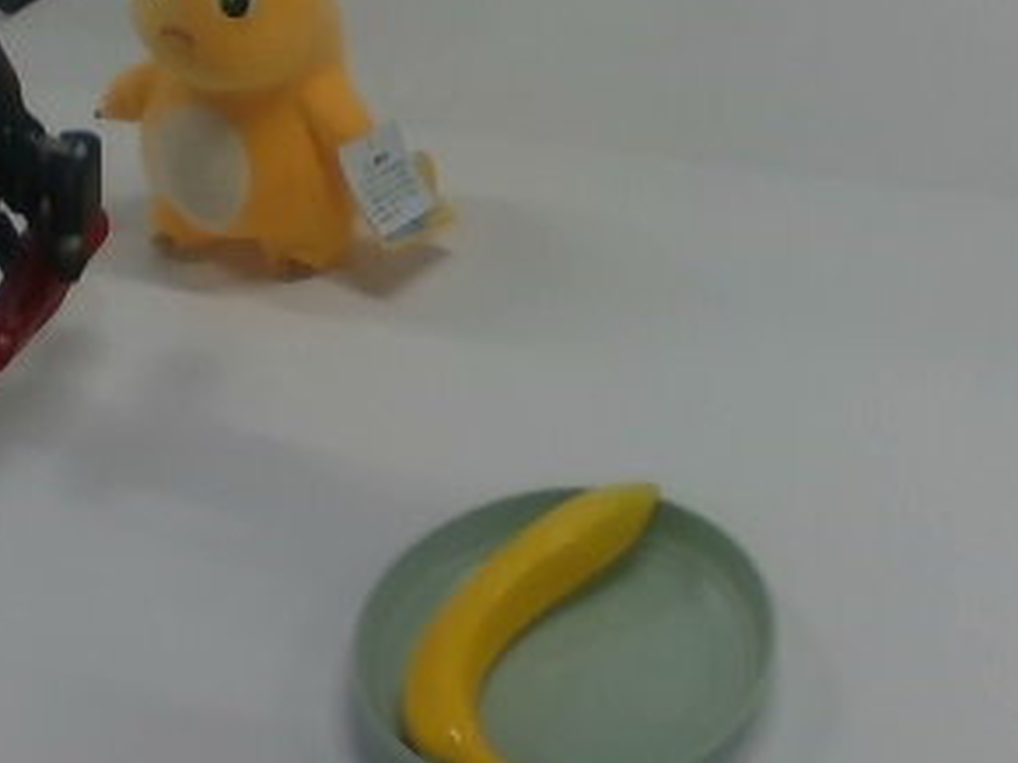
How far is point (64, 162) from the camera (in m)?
1.112
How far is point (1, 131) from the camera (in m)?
1.100
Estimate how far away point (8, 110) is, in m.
1.100
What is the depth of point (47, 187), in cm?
115.4
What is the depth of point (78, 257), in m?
1.180
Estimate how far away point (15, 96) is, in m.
1.106
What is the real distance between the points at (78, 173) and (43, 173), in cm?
5.3
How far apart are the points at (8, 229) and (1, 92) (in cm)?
13.1
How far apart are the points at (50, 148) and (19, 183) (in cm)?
3.4
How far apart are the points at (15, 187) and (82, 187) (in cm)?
3.9
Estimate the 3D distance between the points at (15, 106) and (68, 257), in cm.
11.0
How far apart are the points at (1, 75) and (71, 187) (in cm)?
7.1
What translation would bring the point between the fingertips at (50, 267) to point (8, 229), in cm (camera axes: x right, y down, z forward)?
-2.3, -2.2, -0.5
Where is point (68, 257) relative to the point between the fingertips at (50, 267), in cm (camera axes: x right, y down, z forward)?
1.4, -0.6, -2.8
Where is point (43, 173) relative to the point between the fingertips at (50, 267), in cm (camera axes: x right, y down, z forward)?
0.5, -5.2, -5.2
